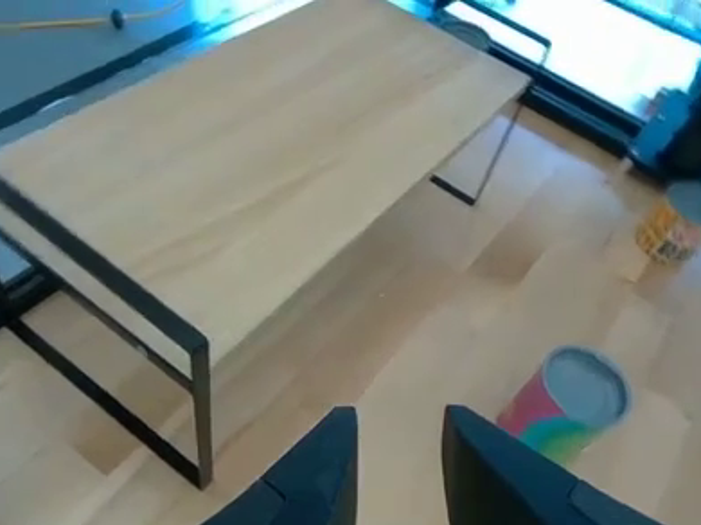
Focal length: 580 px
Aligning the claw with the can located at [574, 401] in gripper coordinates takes 14.7 centimetres right and 12.4 centimetres down.
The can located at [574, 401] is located 32.1 centimetres from the end effector's fingertips.
